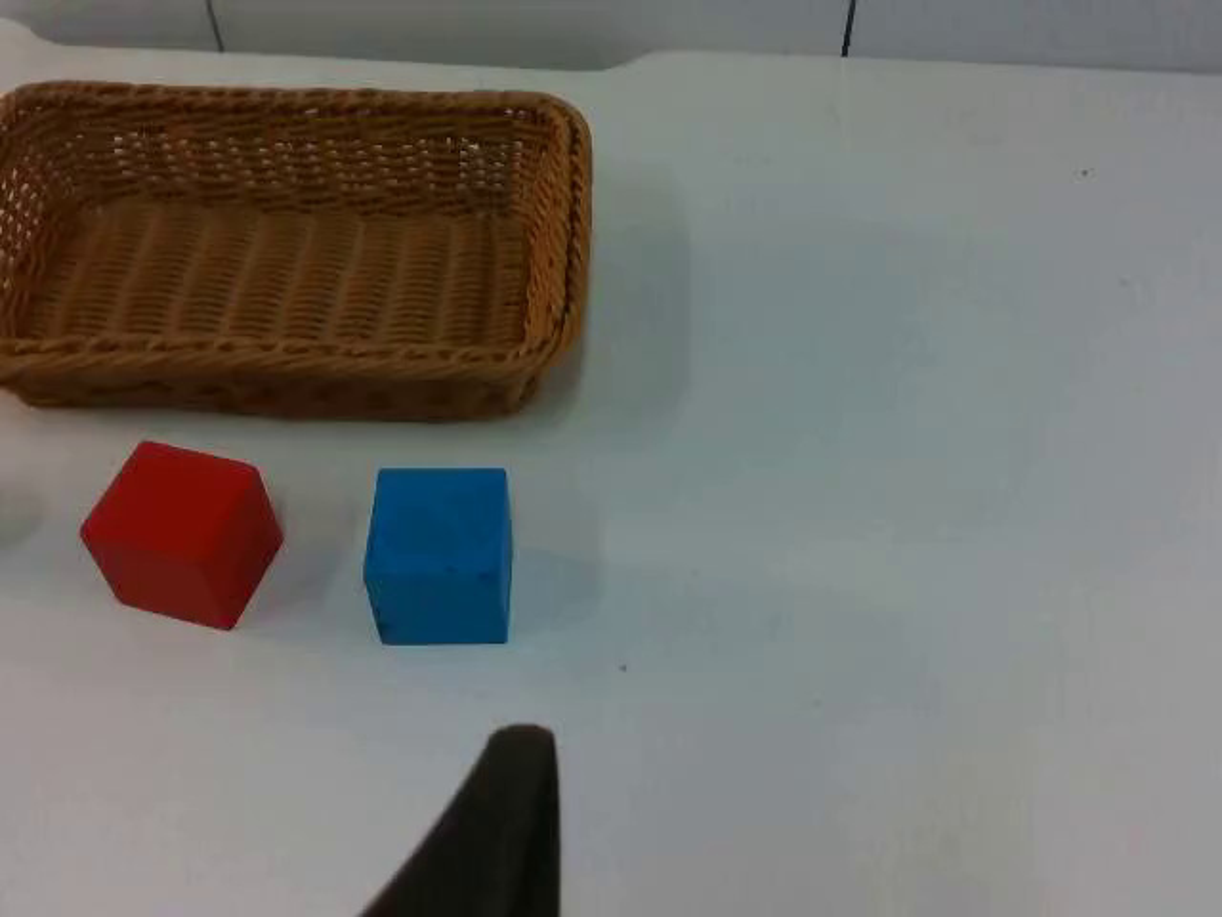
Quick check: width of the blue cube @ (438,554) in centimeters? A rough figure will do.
about 5 cm
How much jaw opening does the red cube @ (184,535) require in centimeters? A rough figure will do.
about 7 cm
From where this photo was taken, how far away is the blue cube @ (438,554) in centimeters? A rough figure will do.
about 42 cm
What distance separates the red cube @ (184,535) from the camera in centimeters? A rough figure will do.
about 43 cm
